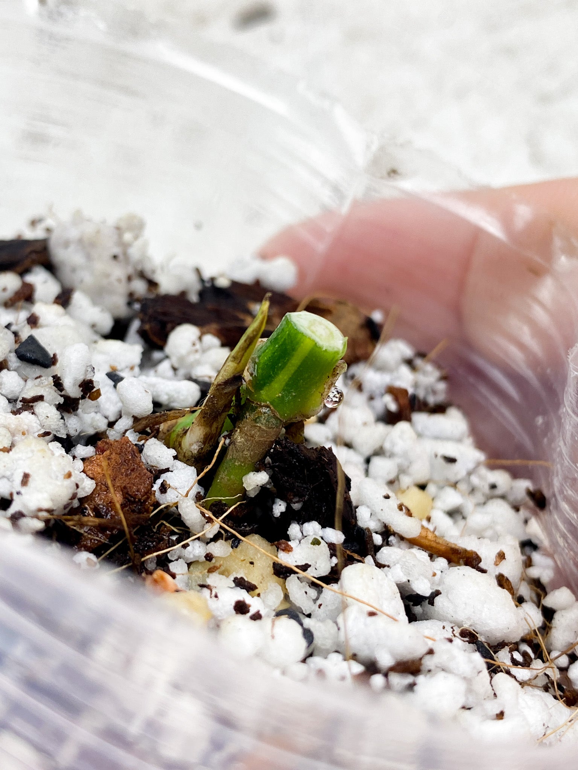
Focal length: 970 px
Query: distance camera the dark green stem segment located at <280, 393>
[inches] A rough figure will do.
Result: 4
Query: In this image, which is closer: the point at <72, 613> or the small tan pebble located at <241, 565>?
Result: point at <72, 613>
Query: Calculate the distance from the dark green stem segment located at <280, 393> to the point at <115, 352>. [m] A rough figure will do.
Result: 0.03
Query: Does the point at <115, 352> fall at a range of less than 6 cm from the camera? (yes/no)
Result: no
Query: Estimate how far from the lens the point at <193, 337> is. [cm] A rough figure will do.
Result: 14
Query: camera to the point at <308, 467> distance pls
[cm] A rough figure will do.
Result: 11
